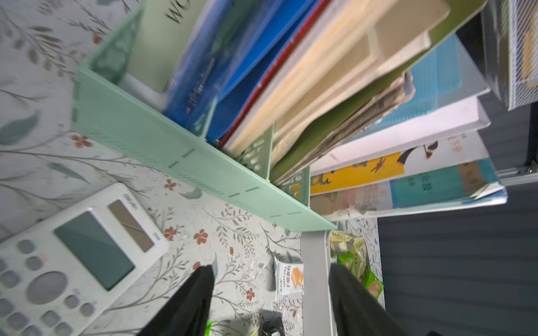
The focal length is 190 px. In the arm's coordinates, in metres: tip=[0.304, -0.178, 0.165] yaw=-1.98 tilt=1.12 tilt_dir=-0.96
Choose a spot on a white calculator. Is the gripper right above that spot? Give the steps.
White calculator: at (73, 261)
Where the gripper would land: (157, 264)
Error right in the image ≈ -0.064 m
Error up in the image ≈ 0.004 m
Image right, in the arm's axes = (cos(yaw), sin(yaw)) = (cos(-1.98), sin(-1.98)) = (-0.398, -0.917)
Image up, in the arm's axes = (-sin(yaw), cos(yaw)) = (0.917, -0.398)
Move = error right × image right + error up × image up = -0.064 × (-0.398, -0.917) + 0.004 × (0.917, -0.398) = (0.029, 0.057) m
New position = tip + move = (0.304, -0.178) + (0.029, 0.057) = (0.333, -0.121) m
Distance to move = √(0.029² + 0.057²) = 0.064 m
Lined up (within 0.02 m)? 0.064 ≥ 0.02, so no
